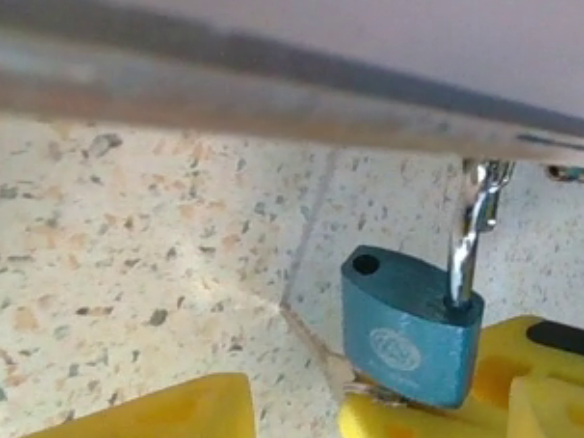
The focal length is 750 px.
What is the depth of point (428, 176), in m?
0.212
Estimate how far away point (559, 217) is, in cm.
30.4
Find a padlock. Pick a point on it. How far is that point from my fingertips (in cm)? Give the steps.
Where the fingertips would meet: at (380, 413), depth: about 9.3 cm
Padlock: at (411, 340), depth: about 12.5 cm
Ahead = object depth - fingertip depth = 12.5 - 9.3 = 3.2 cm
Right of the fingertips: about 0.6 cm
Down from the fingertips: about -0.1 cm
Total distance = sqrt(ahead^2 + right^2 + down^2) = sqrt(3.2^2 + 0.6^2 + (-0.1)^2) = 3.3 cm
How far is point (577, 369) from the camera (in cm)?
14.4
